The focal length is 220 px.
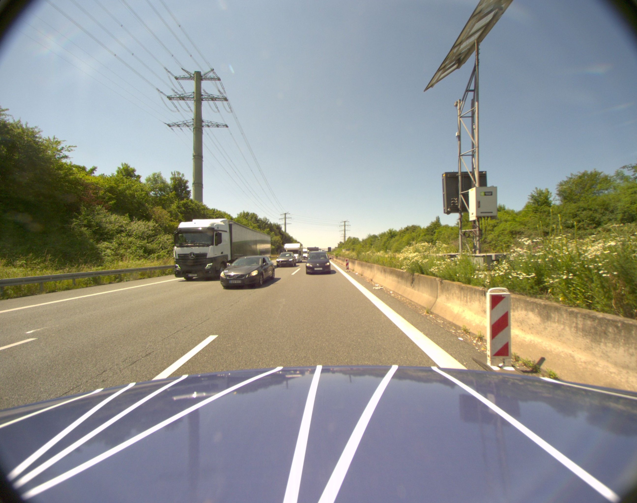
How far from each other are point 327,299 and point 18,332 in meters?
7.72

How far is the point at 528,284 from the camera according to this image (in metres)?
3.69

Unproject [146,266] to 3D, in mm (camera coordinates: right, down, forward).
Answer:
(-13212, 960, 17051)

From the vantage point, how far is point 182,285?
40.4 ft

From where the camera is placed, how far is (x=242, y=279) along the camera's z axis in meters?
9.79

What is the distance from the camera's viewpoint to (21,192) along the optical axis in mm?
14506

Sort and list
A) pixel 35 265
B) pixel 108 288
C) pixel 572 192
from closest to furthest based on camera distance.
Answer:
pixel 108 288
pixel 35 265
pixel 572 192

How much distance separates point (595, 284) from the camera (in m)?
2.48

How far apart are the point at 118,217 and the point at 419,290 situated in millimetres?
28735

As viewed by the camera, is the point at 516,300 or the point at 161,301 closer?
the point at 516,300

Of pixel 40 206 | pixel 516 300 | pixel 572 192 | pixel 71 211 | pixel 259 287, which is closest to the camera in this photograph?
pixel 516 300

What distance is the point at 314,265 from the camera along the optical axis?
1537 centimetres

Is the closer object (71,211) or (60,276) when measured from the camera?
(60,276)

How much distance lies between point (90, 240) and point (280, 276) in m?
16.6

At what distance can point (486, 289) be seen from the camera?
3.81m

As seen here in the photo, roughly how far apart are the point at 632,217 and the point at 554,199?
1194 centimetres

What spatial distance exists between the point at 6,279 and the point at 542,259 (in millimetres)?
18579

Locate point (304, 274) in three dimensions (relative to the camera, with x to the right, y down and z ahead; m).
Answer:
(-1.12, 1.54, 16.75)

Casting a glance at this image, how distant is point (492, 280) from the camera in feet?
12.5

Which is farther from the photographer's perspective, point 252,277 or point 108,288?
point 108,288

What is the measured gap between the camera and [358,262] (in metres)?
16.2

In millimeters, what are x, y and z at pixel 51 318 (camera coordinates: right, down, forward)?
(-7565, 1816, 6316)

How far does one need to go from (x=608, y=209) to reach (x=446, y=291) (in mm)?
31992
